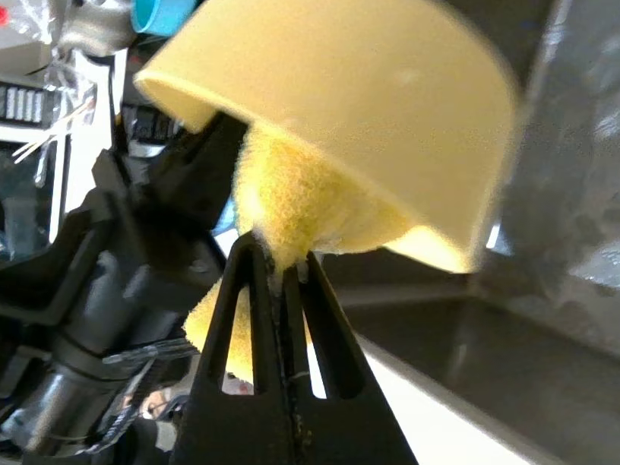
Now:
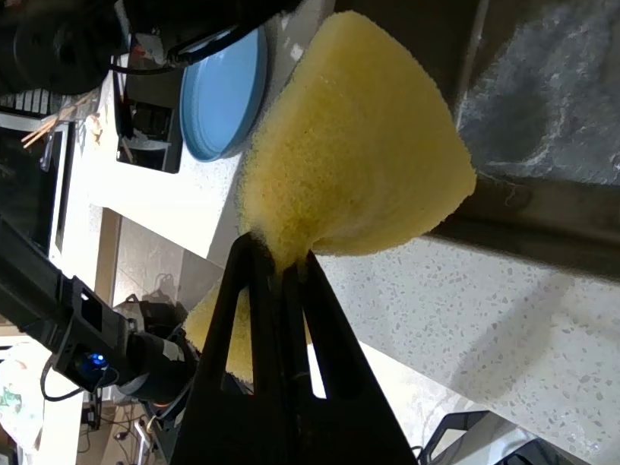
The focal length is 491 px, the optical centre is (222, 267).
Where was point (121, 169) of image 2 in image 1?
hidden
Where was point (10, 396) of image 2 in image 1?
hidden
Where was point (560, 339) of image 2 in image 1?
out of view
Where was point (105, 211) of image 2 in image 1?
hidden
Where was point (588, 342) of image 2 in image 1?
out of view
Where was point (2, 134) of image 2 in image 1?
out of view
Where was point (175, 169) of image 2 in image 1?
hidden
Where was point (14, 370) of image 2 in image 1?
hidden
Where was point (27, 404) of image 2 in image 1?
hidden
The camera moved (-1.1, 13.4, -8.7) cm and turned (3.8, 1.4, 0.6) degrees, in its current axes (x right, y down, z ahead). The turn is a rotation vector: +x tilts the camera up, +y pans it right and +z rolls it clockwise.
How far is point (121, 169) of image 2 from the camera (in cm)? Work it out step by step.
Match in image 1: hidden, so can't triangulate
Estimated depth ~ 99.8 cm
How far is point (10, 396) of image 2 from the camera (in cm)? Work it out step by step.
Match in image 1: hidden, so can't triangulate
Estimated depth ~ 161.7 cm
